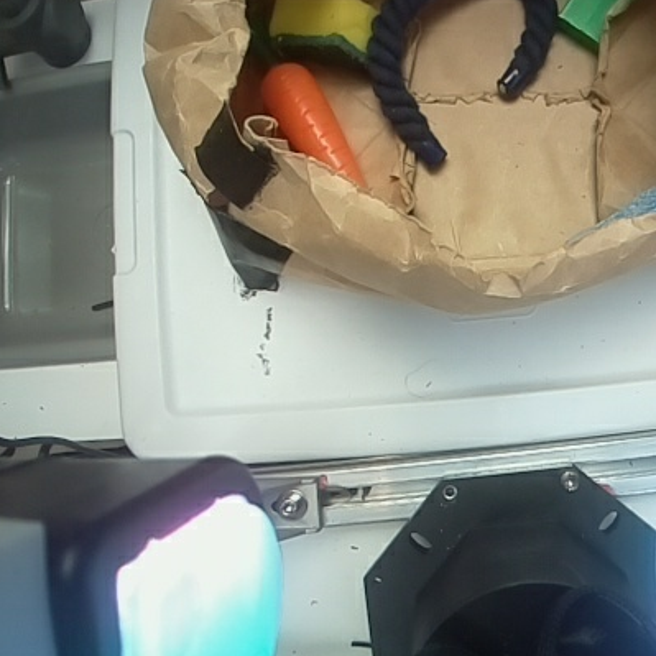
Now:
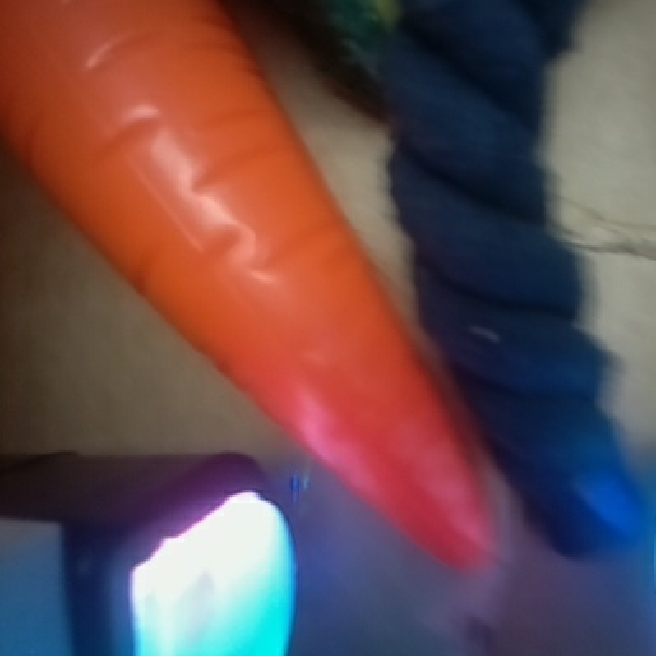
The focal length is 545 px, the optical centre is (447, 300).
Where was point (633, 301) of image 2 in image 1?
[441, 115]
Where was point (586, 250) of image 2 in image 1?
[428, 104]
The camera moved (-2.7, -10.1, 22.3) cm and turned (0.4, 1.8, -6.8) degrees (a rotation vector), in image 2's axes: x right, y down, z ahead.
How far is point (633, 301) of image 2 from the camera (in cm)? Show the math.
In image 1: (441, 115)
Lens distortion: small
Corrected for the turn = (441, 115) rotated by (-0.4, -1.8, 6.8) degrees = (446, 119)
Disparity in x = 446 - 633 = -187 px
Pixels from centre = 446 - 447 = -1 px
Depth = (focal length · move right - pixels from centre · move ahead) / disparity = (545 · (-2.7) - (-1) · 22.3) / (-187) = (-1471.5 - (-22.3)) / (-187) = -1449.2 / (-187) = 7.7 cm
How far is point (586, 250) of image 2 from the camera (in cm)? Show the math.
In image 1: (428, 104)
Lens distortion: small
Corrected for the turn = (428, 104) rotated by (-0.4, -1.8, 6.8) degrees = (434, 106)
Disparity in x = 434 - 586 = -152 px
Pixels from centre = 434 - 447 = -13 px
Depth = (focal length · move right - pixels from centre · move ahead) / disparity = (545 · (-2.7) - (-13) · 22.3) / (-152) = (-1471.5 - (-289.9)) / (-152) = -1181.6 / (-152) = 7.8 cm
